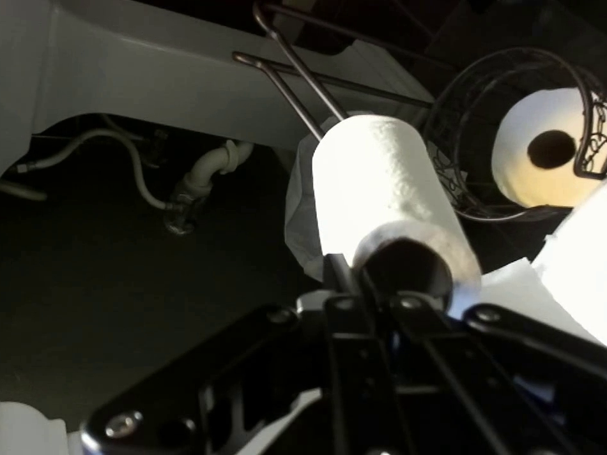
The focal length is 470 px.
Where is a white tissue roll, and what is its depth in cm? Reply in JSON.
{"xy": [381, 200], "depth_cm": 16.3}
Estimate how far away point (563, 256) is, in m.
0.367
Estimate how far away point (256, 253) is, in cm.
89.8
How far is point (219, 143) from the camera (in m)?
0.905
